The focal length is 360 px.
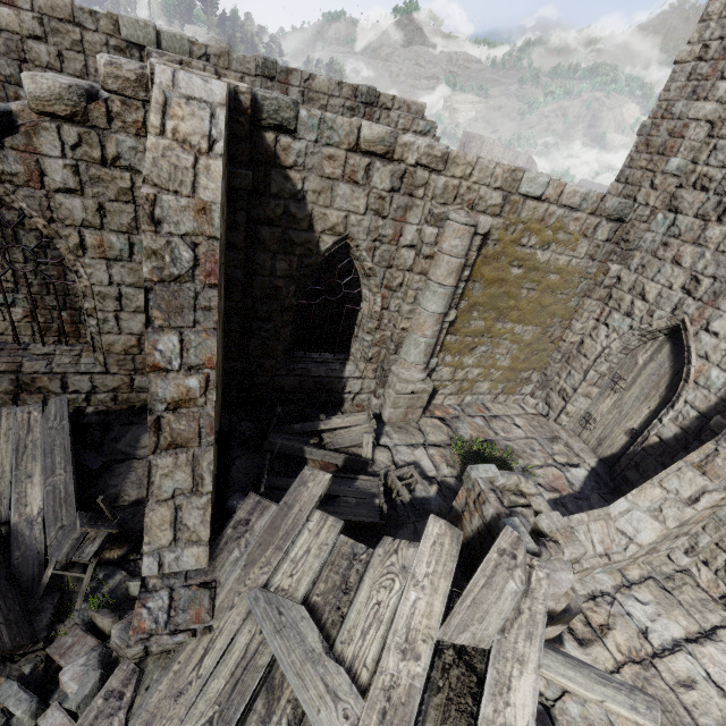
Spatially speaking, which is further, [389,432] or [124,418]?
[389,432]

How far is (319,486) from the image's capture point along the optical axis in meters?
5.25

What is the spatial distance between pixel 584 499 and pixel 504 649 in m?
6.13

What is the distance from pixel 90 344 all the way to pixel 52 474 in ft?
8.67

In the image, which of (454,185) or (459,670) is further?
(454,185)

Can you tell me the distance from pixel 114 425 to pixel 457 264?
757 cm

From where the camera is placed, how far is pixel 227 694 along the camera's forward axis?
3.56m

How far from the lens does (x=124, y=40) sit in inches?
287

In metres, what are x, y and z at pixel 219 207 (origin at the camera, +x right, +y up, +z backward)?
(-1.54, 1.67, -3.89)

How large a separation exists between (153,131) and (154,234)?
1078 mm

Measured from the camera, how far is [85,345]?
7.18 m

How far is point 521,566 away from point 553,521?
67.6 inches

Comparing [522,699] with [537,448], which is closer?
[522,699]

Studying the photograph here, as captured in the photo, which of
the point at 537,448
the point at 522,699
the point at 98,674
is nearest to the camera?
the point at 522,699

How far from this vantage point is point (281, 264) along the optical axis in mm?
6898

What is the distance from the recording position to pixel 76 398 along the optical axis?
7.29m

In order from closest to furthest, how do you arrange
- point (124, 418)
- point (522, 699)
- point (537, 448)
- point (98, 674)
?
point (522, 699)
point (98, 674)
point (124, 418)
point (537, 448)

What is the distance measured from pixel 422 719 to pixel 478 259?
752 cm

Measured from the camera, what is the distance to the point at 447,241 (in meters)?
7.11

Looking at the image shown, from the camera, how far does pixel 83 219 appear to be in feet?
18.5

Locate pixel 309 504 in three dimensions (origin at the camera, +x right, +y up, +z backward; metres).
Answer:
(-0.75, -1.97, -5.05)

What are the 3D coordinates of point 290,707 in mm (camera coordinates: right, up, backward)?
(-702, -3353, -3535)

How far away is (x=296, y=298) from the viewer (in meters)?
7.63
